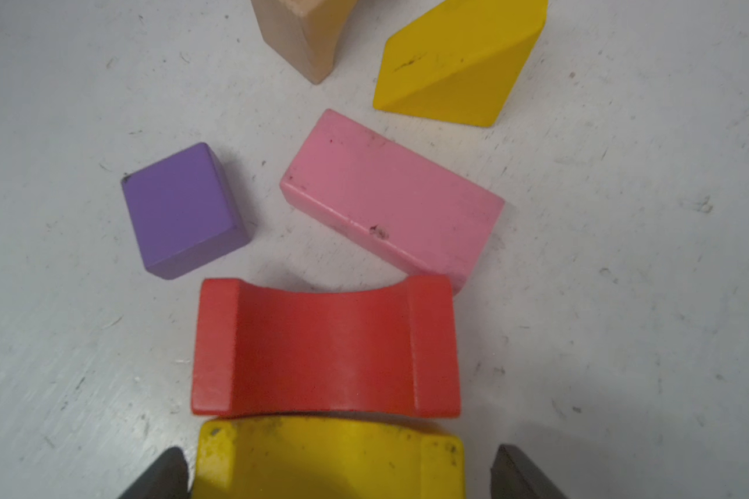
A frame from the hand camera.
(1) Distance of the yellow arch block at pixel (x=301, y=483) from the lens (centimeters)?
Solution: 9.1 centimeters
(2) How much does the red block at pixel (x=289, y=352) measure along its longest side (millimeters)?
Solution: 61 millimeters
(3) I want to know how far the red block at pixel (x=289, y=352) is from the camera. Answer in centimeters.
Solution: 9.8 centimeters
